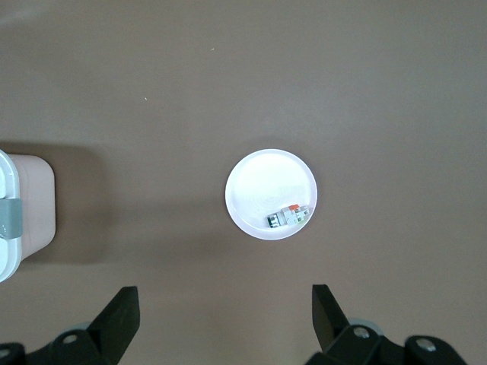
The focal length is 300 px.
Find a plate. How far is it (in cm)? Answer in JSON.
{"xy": [271, 180], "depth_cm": 60.2}
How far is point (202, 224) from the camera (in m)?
0.62
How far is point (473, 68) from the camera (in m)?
0.57
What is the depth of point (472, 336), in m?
0.63
